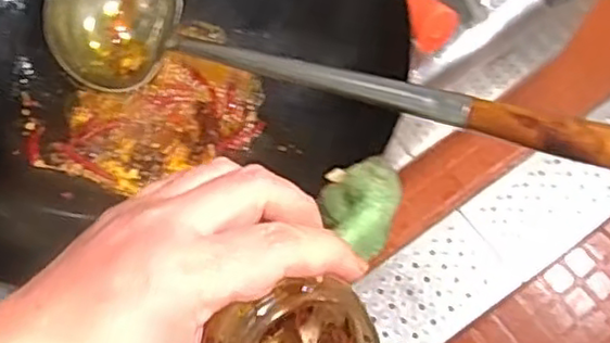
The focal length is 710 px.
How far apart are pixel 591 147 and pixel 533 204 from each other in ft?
3.978

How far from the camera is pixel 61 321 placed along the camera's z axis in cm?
24.7

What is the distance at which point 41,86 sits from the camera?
2.200 feet

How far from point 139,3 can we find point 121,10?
0.022 m

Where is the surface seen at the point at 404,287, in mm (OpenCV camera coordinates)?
(205, 241, 1508)

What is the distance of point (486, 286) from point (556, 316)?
0.151m

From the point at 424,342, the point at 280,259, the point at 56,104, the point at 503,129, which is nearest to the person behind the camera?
the point at 280,259

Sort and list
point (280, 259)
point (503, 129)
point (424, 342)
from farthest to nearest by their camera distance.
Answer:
point (424, 342) > point (503, 129) > point (280, 259)

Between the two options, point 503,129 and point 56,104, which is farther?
point 56,104

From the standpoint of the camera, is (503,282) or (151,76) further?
(503,282)

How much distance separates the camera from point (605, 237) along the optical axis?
1.609 meters

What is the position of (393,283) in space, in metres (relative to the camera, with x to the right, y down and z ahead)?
(0.184, 0.235, 1.512)

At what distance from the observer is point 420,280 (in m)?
1.516

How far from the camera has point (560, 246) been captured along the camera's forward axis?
1.592 metres

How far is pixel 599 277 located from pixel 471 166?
13.78 inches

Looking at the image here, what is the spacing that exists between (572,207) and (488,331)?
1.151 ft

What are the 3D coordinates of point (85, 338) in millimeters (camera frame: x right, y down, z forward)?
(-76, 58, 241)

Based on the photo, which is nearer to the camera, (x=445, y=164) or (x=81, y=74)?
(x=81, y=74)

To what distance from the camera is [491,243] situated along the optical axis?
5.139ft

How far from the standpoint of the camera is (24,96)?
65.2 centimetres

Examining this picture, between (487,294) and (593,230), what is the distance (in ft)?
0.968

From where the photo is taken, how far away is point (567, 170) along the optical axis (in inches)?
65.37

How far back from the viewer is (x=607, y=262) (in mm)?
1597
